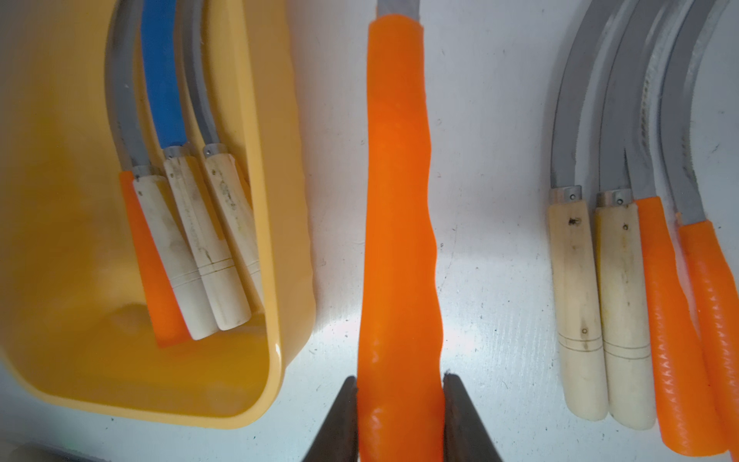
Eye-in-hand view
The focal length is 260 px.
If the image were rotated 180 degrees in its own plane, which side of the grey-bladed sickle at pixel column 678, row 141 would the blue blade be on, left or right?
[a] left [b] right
[b] right
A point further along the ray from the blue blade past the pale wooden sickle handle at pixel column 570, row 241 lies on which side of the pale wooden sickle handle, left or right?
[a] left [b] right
[b] right
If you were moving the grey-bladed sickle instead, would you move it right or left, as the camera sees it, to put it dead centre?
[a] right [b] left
[b] left
